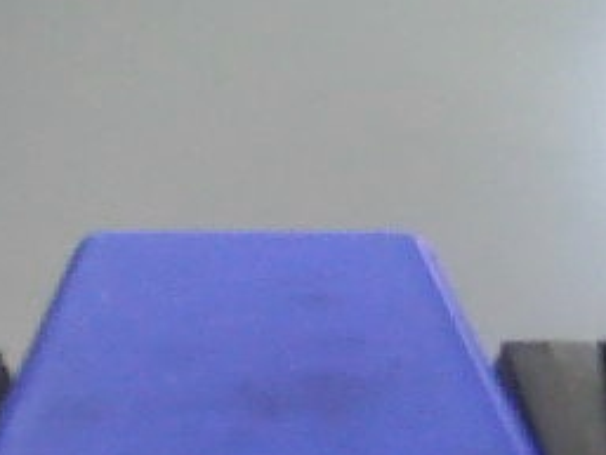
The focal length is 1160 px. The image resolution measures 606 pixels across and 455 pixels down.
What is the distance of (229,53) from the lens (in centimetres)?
196.1

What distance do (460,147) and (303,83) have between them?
11.26 inches

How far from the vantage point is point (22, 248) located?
5.145 feet

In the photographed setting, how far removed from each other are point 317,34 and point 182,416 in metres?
1.967

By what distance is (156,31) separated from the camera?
6.521 ft

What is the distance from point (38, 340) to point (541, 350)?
0.161 feet

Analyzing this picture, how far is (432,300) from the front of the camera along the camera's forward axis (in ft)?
0.372

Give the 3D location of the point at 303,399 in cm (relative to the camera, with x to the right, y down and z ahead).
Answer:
(0.0, 1.4, 9.8)

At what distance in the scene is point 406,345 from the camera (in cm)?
10.6

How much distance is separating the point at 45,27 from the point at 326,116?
524 mm

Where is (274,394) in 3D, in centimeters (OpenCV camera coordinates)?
(-0.2, 1.4, 9.8)

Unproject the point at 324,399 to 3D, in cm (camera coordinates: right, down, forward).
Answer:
(0.2, 1.4, 9.8)

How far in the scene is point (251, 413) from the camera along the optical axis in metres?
0.096

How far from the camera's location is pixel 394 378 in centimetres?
10.2

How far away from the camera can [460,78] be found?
77.31 inches

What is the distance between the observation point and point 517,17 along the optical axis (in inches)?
83.71

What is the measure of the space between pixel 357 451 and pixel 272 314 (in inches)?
0.82
